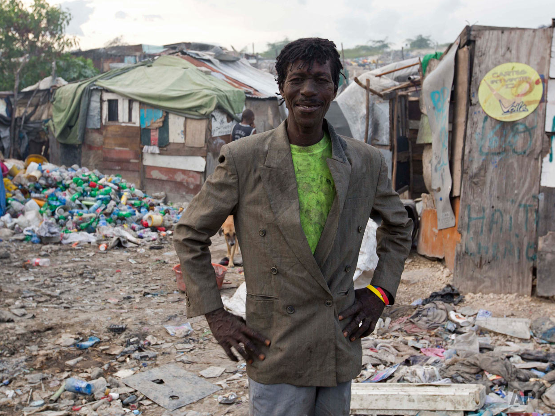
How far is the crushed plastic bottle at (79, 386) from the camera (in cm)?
370.3
